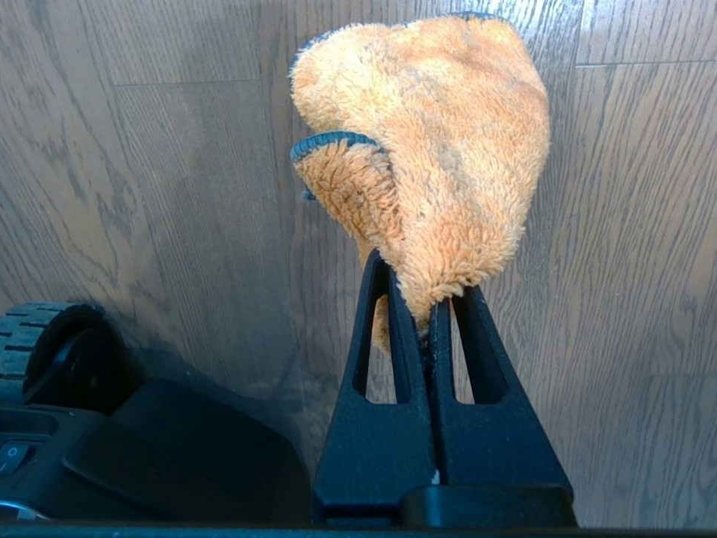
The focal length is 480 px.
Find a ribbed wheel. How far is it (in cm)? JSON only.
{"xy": [17, 350], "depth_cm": 40.2}
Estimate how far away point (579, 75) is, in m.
0.367
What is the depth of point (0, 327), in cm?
41.2
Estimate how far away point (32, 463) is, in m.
0.320
